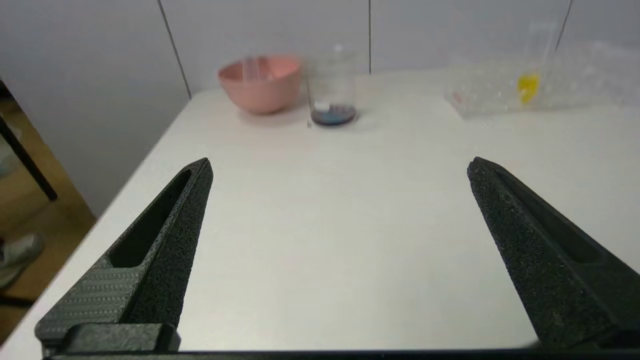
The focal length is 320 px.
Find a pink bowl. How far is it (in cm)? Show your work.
Location: (261, 96)
Edge pixels: (221, 84), (299, 84)
Size in pixels = 299 − 221 = 78 px
True size ≈ 12.6 cm
Depth = focal length × true size ÷ size in pixels = 320 × 12.6 ÷ 78 = 51.7 cm
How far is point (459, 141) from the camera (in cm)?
45.1
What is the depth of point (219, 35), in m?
0.646
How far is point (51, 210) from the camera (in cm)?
157.0
